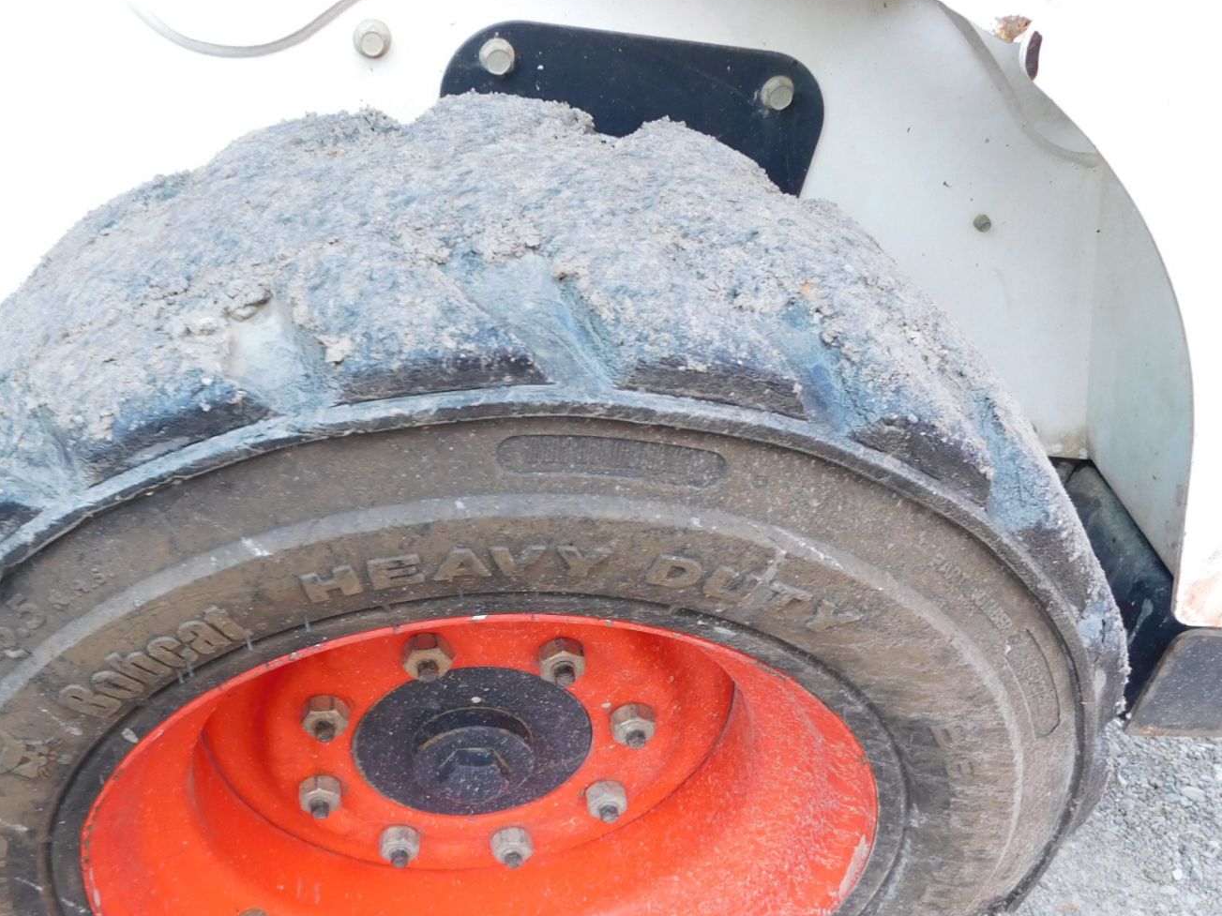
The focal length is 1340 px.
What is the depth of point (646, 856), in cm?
95.0
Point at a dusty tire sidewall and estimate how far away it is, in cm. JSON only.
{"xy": [401, 544], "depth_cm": 60.0}
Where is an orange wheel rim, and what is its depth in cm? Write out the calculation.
Location: (454, 902)
Edge pixels: (86, 880), (875, 810)
Size in the image = √((875 - 86)² + (880 - 810)²) = 792 px
True size ≈ 52.5 cm
Distance from the camera = focal length × true size / size in the image = 1340 × 52.5 / 792 = 88.8 cm
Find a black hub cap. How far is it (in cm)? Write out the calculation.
Location: (472, 742)
Edge pixels: (353, 753), (593, 729)
Size in the image = √((593 - 353)² + (753 - 729)²) = 241 px
True size ≈ 15.2 cm
Distance from the camera = focal length × true size / size in the image = 1340 × 15.2 / 241 = 84.5 cm
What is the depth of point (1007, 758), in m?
0.71
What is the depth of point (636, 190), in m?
0.63
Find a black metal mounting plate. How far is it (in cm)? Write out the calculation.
Location: (656, 86)
Edge pixels: (461, 47), (822, 123)
Size in the image = √((822 - 461)² + (123 - 47)²) = 369 px
True size ≈ 20.0 cm
Distance from the camera = focal length × true size / size in the image = 1340 × 20.0 / 369 = 72.6 cm
